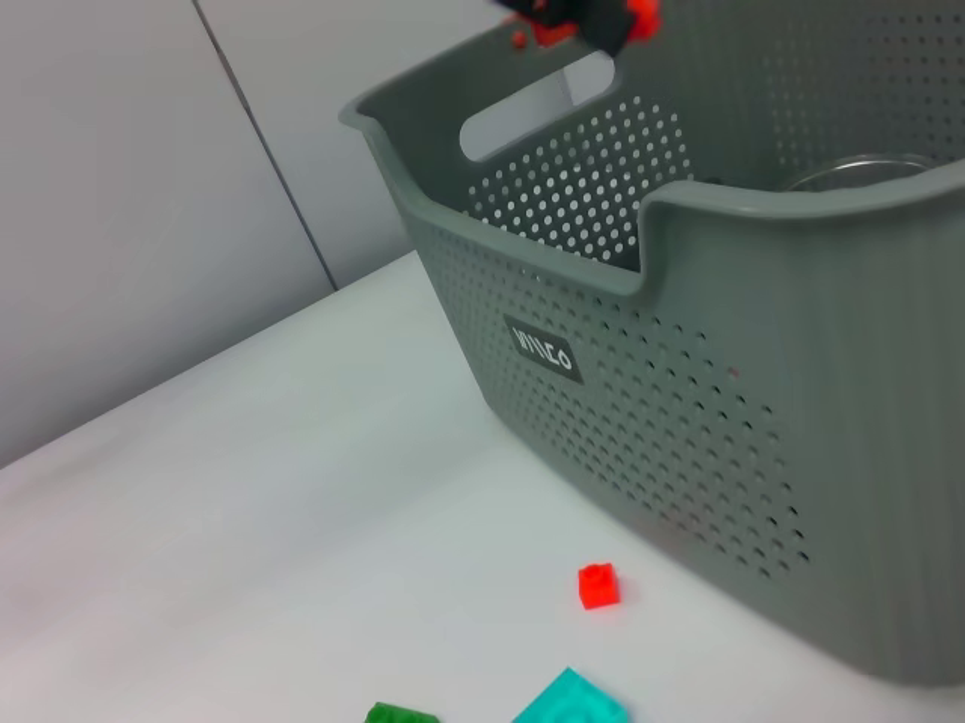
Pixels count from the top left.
> Guess how far the grey-green storage bin is from the lens. Report lengths in centimetres.
approx. 26.7 cm
> Give me the width of the small red block located at (597,579), please. Report lengths in centimetres.
approx. 1.6 cm
> How much distance separates the camera from the small red block located at (597,579) in centimetres?
approx. 39.2 cm
> What's the distance to the teal block located at (570,699) from the camera position in centimetres?
approx. 34.7 cm
